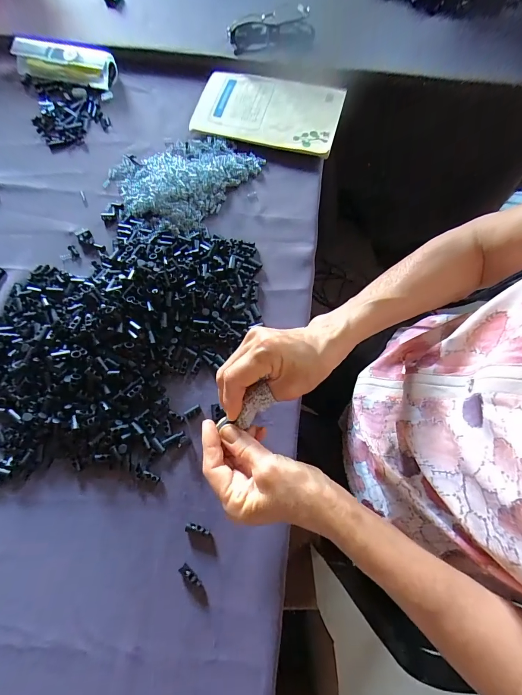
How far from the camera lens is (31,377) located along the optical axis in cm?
34.5

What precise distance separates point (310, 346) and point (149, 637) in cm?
30.2

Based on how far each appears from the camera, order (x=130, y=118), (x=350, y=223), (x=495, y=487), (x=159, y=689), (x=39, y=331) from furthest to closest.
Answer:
(x=350, y=223)
(x=130, y=118)
(x=39, y=331)
(x=159, y=689)
(x=495, y=487)

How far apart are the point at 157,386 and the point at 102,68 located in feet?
1.725

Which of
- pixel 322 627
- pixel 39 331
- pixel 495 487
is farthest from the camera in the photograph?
pixel 322 627

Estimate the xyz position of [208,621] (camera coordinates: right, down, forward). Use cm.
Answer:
(-4.9, 25.3, 29.9)

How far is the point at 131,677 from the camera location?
0.285 m

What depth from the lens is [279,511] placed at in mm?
241

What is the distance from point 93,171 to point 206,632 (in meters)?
0.580

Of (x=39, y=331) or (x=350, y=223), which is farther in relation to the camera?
(x=350, y=223)

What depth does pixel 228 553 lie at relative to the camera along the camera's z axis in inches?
12.58

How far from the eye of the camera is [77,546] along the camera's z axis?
1.058 ft

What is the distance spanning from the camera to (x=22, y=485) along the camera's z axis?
0.337 metres

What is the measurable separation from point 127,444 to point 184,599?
15.5 cm

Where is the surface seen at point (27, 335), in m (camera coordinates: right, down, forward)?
(-0.257, -0.014, 0.359)

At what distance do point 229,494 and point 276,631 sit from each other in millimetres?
157

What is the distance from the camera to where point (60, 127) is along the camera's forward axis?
0.494m

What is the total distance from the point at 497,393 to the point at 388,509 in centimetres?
17.8

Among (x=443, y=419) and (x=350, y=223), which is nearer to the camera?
(x=443, y=419)

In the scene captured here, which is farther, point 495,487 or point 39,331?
point 39,331

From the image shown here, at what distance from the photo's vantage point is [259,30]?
523 millimetres

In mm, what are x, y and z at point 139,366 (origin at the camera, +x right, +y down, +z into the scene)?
(-133, 20, 357)

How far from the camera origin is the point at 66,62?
1.678 feet
